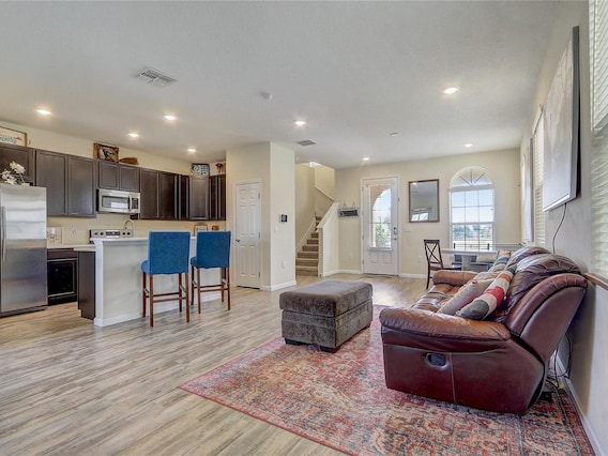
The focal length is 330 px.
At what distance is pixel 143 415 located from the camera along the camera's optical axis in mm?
1944

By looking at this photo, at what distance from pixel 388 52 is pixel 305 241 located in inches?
263

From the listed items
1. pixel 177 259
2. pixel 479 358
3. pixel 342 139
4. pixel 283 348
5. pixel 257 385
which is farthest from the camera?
pixel 342 139

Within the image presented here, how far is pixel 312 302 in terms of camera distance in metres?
2.92

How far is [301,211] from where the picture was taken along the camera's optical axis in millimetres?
9205

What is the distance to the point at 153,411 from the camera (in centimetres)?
199

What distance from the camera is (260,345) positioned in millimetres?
3094

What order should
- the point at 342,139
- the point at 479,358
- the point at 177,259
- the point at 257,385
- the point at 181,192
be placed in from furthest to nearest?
the point at 181,192 > the point at 342,139 > the point at 177,259 > the point at 257,385 > the point at 479,358

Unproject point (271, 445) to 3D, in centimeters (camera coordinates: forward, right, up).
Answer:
(166, -16, -111)

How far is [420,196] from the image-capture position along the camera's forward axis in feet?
23.9

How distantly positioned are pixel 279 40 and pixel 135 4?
1.07 metres

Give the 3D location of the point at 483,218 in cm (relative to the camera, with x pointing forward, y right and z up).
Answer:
(667, 369, 19)

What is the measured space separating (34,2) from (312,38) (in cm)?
198

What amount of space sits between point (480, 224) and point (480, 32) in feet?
16.0

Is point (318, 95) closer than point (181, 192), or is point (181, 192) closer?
point (318, 95)

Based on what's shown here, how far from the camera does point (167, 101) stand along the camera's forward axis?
4021 mm

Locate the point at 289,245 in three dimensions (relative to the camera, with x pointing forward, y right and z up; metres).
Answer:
(6.37, -0.28, -0.34)

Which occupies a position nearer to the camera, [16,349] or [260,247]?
[16,349]

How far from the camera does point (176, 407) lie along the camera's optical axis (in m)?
2.03

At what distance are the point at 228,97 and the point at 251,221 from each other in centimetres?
264

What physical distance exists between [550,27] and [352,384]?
10.3ft

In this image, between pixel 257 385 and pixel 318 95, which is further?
pixel 318 95

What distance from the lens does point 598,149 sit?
1626 mm
